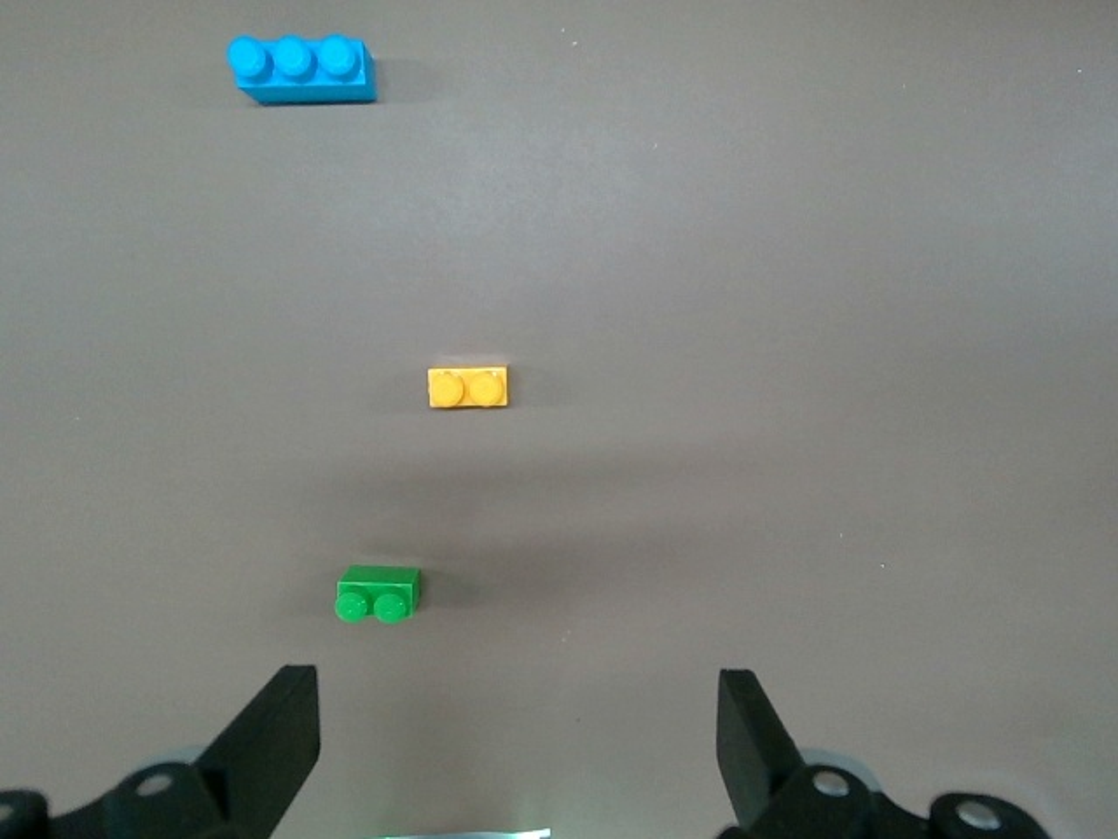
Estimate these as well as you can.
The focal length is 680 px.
> How far does the green two-stud brick at pixel (376, 596) extend at its longest?
roughly 66 millimeters
> What's the green two-stud brick at pixel (376, 596)'s width?
roughly 46 millimeters
> From the blue three-stud brick at pixel (303, 69), how far is the yellow block at pixel (469, 387)?
roughly 261 millimeters
> Camera-to-yellow block range?
roughly 539 millimeters
